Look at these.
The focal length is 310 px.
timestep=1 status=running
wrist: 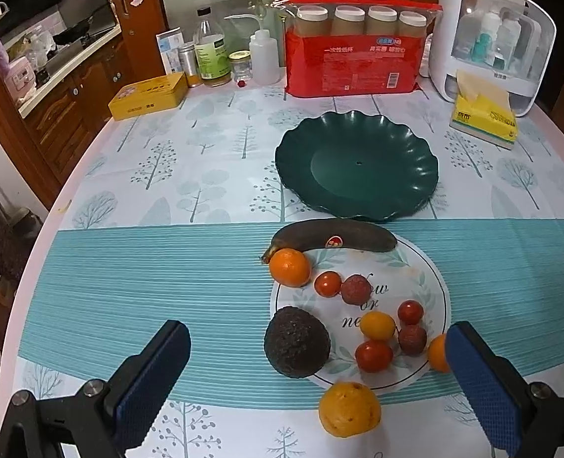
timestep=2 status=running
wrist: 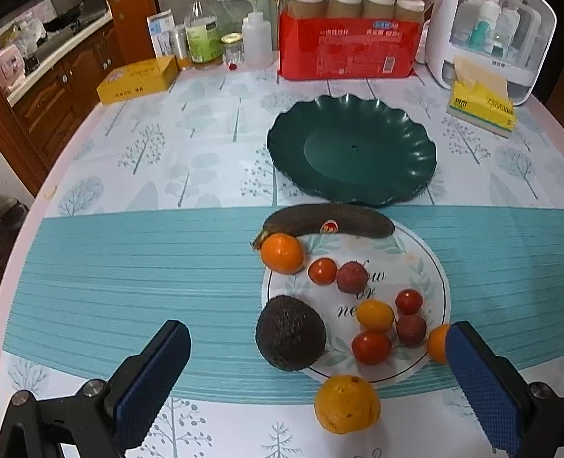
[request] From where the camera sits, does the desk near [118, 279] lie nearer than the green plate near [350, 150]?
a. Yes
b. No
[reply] a
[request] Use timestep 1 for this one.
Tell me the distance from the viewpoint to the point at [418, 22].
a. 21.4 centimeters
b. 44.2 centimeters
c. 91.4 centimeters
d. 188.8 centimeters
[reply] b
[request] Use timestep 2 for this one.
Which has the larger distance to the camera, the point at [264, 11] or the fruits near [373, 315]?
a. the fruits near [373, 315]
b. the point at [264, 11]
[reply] b
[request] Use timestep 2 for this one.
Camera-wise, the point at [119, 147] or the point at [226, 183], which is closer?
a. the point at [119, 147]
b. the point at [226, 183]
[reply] b
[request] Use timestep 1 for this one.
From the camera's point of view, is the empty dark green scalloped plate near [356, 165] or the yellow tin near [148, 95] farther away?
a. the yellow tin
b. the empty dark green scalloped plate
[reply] a
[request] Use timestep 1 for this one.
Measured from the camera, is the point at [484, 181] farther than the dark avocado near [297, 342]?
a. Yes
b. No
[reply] a
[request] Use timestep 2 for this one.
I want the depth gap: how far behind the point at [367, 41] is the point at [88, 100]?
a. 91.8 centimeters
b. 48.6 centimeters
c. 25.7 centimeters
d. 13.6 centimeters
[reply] a
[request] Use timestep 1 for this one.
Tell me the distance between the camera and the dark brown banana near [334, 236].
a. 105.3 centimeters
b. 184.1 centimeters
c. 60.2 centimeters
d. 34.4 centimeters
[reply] d
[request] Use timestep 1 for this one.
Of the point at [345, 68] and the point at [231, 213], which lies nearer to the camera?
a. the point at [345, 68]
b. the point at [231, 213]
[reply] b
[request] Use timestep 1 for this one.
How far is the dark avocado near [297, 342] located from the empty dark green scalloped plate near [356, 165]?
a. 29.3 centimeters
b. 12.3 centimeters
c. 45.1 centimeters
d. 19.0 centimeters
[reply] a
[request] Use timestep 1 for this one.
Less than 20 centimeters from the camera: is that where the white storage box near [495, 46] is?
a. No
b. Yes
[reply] a
